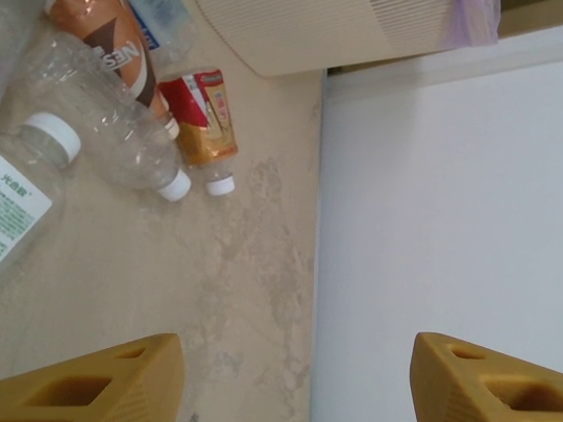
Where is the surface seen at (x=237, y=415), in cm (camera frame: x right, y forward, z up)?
(-5.5, 51.7, -25.5)

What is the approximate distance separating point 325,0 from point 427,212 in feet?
1.429

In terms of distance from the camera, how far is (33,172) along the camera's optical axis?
28.2 cm

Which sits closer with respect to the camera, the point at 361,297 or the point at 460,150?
the point at 460,150

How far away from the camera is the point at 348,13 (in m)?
0.416

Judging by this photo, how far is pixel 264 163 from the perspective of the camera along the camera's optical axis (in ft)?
1.935

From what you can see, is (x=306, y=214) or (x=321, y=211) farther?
(x=321, y=211)

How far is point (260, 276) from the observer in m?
0.571

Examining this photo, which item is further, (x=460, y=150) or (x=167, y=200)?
(x=460, y=150)

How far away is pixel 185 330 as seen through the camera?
449 mm

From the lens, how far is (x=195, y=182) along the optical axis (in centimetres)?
47.2

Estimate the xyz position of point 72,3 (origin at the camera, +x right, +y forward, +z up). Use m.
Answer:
(-0.151, 0.296, 0.150)

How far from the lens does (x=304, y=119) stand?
702 millimetres

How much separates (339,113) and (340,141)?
64 mm

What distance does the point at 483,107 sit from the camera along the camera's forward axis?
0.703m

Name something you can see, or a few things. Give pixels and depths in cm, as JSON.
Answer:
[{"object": "white wall", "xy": [485, 218], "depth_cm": 66.8}]

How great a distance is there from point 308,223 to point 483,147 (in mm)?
329

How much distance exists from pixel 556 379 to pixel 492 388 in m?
0.011
